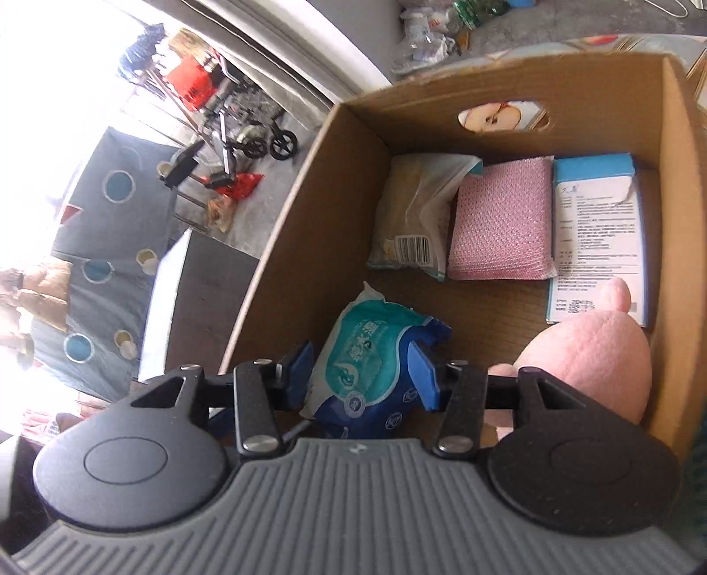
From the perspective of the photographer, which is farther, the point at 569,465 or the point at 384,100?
the point at 384,100

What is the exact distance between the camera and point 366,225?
0.314m

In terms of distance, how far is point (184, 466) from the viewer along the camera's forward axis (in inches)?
1.84

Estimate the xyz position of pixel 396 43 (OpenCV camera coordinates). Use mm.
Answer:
(177, -1077, 1299)

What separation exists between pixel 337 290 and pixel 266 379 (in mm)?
208

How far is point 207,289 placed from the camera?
1.132 metres

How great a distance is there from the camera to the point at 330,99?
1396 mm

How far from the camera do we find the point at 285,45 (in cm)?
114.1

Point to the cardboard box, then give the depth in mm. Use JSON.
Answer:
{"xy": [283, 247], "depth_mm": 261}

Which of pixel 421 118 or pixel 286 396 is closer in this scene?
pixel 286 396

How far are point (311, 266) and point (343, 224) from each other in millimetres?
50

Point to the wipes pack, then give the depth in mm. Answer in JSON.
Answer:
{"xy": [371, 371], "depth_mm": 237}

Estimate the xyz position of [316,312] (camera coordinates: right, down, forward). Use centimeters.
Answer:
(-3.7, 3.5, 28.4)

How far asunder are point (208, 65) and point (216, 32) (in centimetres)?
65.0

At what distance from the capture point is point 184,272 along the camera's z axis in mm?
1090

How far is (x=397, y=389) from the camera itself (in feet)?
0.752

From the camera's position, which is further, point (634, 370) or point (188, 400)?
point (634, 370)

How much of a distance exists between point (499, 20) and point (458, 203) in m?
1.418

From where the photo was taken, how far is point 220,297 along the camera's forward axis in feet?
3.801
